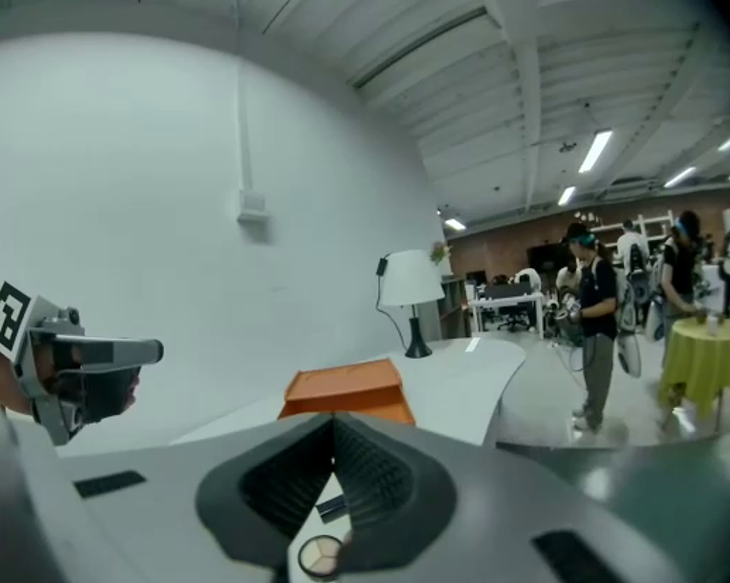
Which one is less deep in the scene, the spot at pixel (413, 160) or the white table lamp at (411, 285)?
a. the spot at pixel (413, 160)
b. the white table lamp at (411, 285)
b. the white table lamp at (411, 285)
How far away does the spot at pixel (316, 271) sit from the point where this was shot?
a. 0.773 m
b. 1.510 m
a. 0.773 m
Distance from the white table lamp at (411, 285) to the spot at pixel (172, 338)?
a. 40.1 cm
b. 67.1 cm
b. 67.1 cm
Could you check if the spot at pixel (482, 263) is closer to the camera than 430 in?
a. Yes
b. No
a. Yes
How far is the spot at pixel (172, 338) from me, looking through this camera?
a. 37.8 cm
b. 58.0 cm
a. 37.8 cm
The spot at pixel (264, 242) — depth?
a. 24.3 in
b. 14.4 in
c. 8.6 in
a. 24.3 in
